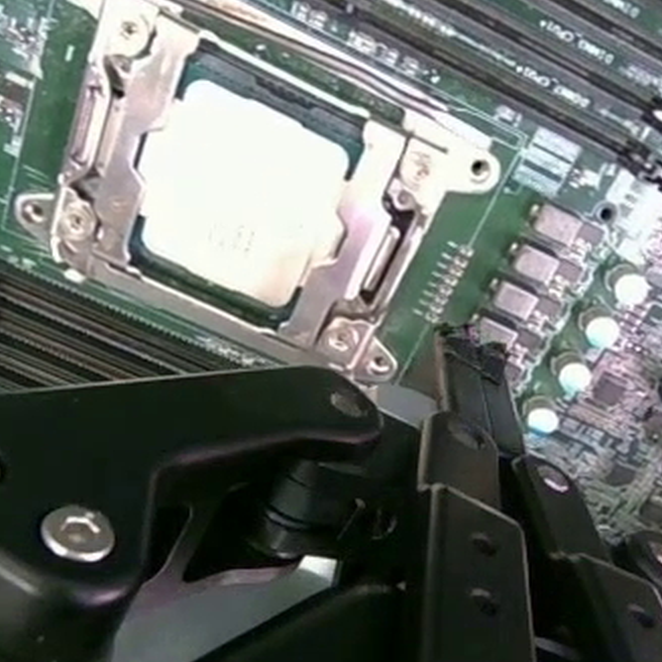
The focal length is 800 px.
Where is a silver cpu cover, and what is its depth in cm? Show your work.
Pixel: (200, 200)
Edges: (166, 310), (304, 29)
Size in pixels = √((304 - 166)² + (310 - 29)²) = 313 px
Actual size ≈ 7.6 cm
Distance = focal length · actual size / size in pixels = 800 · 7.6 / 313 = 19.4 cm
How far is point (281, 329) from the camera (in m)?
0.201
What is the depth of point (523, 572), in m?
0.091
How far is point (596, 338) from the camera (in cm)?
19.7
